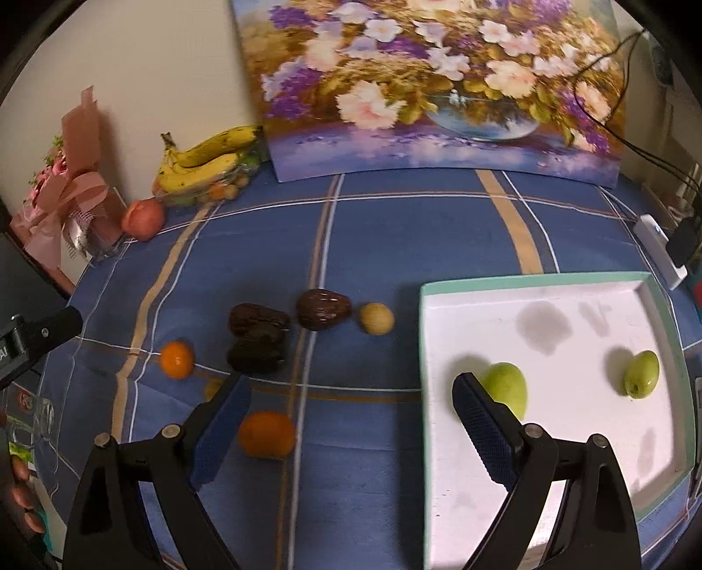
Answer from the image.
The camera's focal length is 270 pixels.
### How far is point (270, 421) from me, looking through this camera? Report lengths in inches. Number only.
6.2

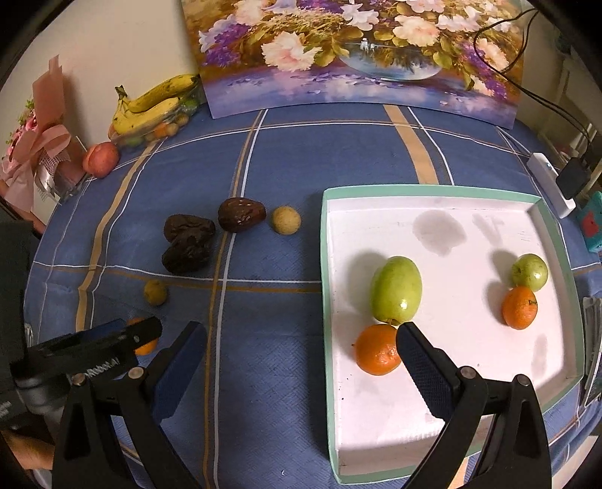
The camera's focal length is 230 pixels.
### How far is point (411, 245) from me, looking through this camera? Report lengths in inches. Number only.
7.4

